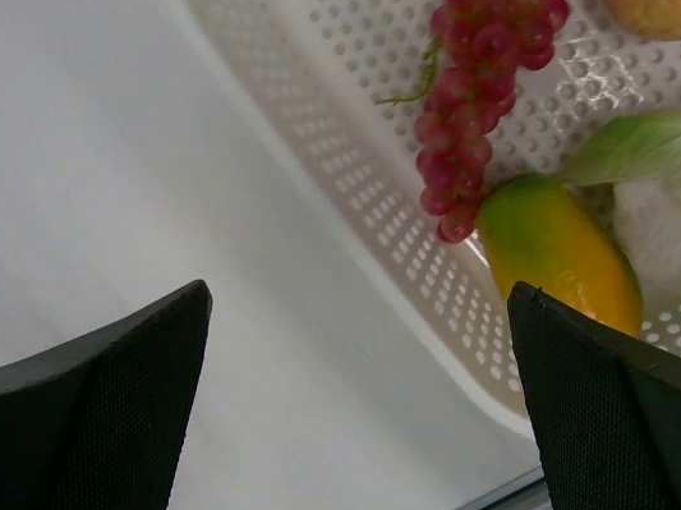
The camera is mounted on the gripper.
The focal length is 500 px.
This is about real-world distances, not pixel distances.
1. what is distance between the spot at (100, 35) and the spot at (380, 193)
~260 millimetres
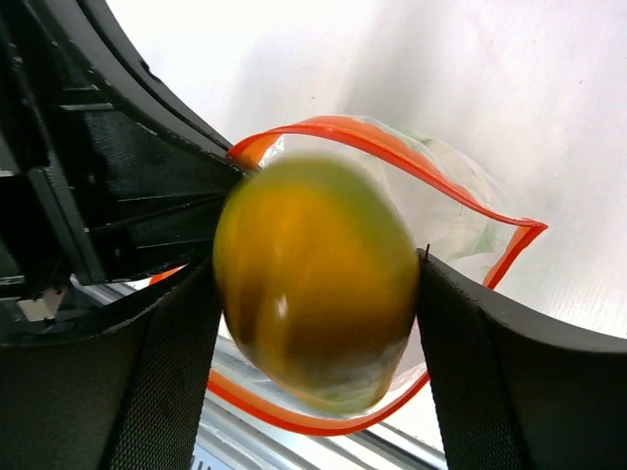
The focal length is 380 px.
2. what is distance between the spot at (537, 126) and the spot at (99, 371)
~346 millimetres
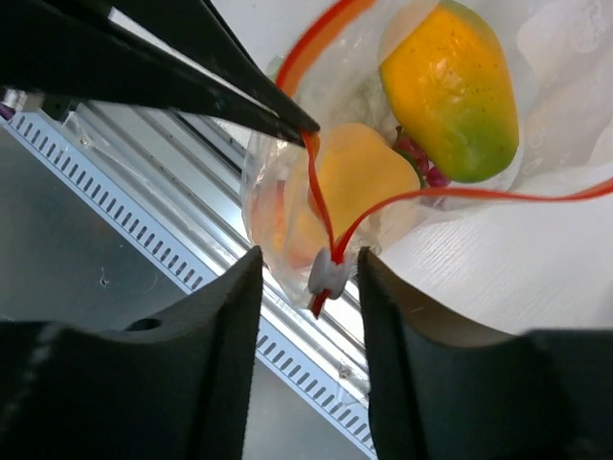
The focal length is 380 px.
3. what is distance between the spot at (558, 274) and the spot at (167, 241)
~376 millimetres
